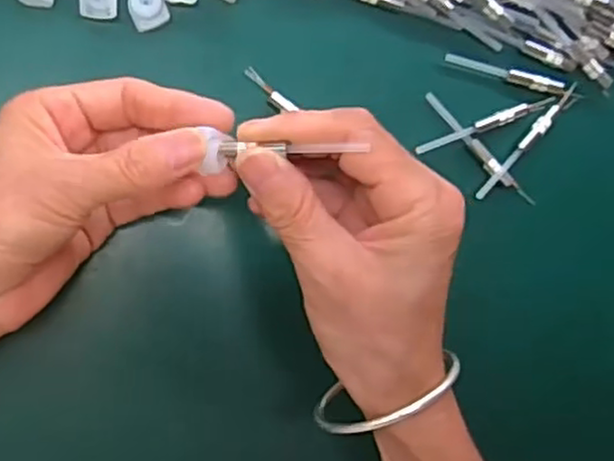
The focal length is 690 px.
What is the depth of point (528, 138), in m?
0.333
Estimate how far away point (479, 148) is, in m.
0.333
